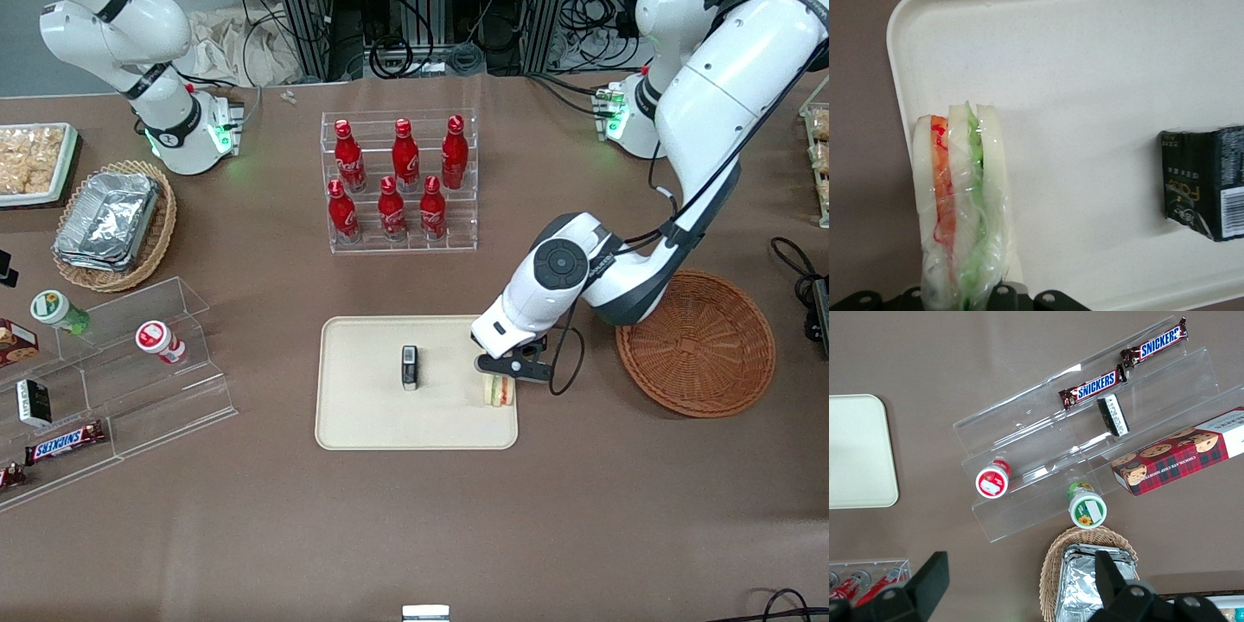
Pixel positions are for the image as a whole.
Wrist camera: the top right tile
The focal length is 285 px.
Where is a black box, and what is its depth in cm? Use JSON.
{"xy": [1206, 182], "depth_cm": 17.9}
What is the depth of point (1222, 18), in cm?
21.9
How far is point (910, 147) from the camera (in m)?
0.20
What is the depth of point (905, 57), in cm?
19.3
